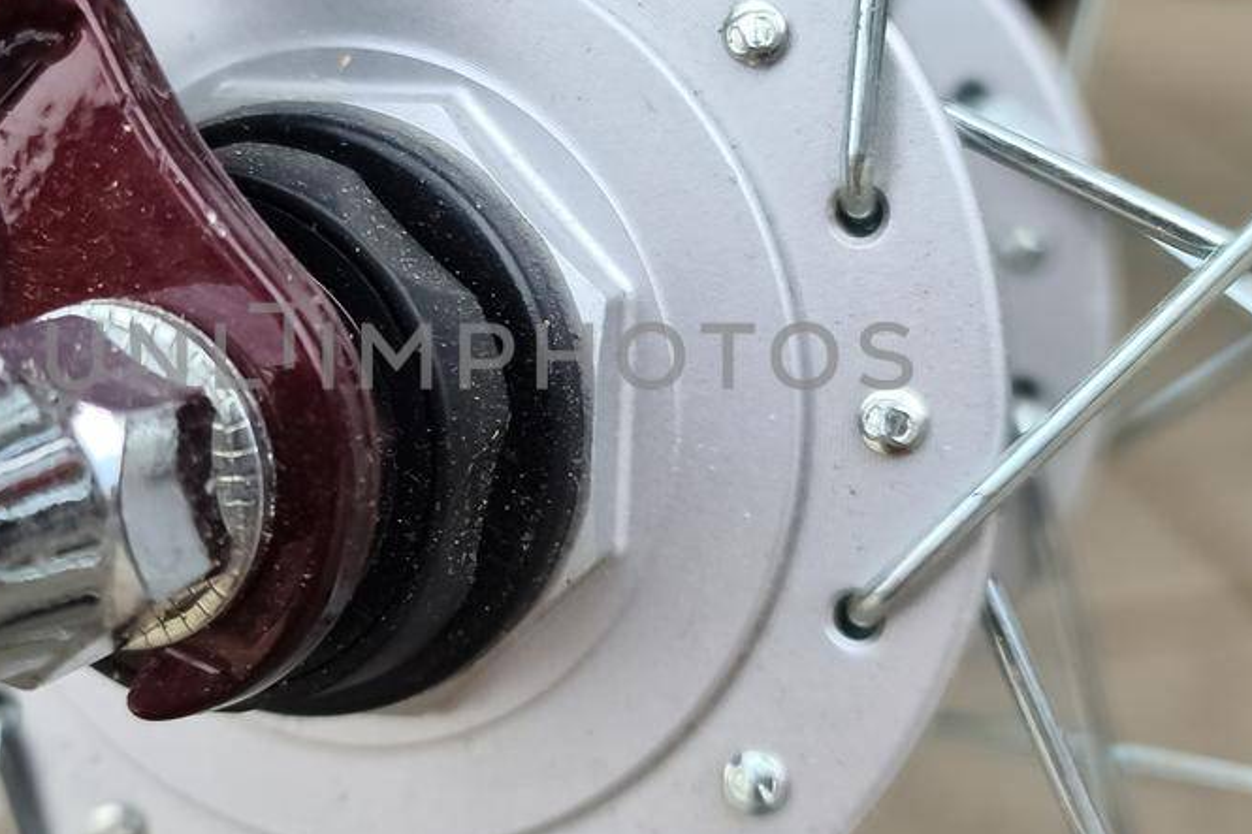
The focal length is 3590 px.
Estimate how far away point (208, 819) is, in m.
0.243
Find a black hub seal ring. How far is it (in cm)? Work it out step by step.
Location: (522, 430)
Opposite edges: (420, 140), (456, 671)
Size in the image = √((456 − 420)² + (671 − 140)²) = 532 px
Real size ≈ 3.3 cm
Depth = focal length × real size ÷ size in the image = 3590 × 3.3 ÷ 532 = 22.3 cm
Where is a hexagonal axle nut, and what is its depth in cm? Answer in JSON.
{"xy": [4, 516], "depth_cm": 19.1}
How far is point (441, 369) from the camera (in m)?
0.219
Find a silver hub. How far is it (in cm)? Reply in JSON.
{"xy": [661, 371], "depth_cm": 22.5}
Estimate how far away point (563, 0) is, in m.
0.224
